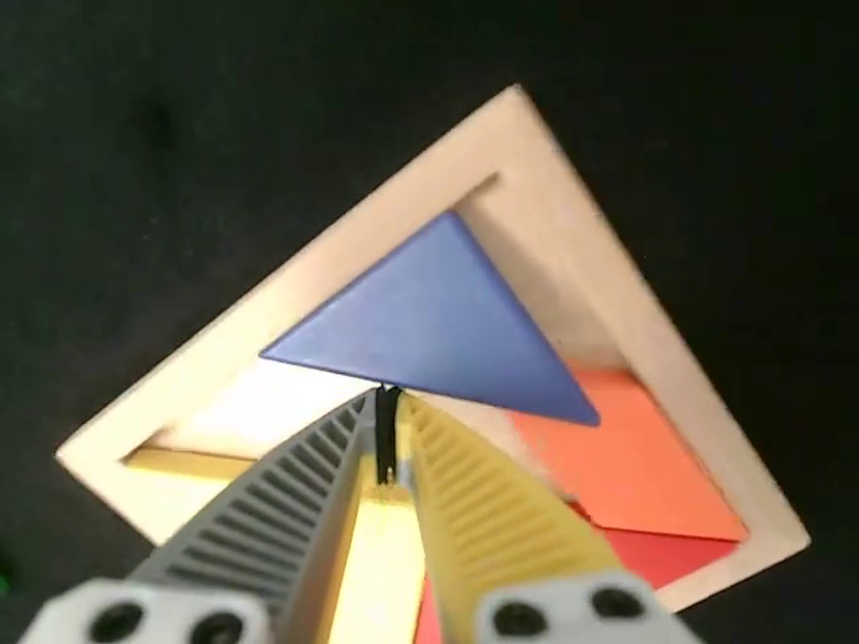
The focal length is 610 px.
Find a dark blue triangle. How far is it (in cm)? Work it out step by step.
Position in the image: (430, 321)
Endpoints: (429, 393), (464, 224)
Size in pixels = sqrt((464 - 429)^2 + (393 - 224)^2) = 173 px
Real size ≈ 3.4 cm
Distance = focal length * real size / size in pixels = 610 * 3.4 / 173 = 12.0 cm
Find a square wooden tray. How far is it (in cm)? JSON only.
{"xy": [589, 227], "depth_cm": 10.9}
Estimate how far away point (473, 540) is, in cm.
8.7
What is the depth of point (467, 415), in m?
0.129
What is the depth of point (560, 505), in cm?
9.2
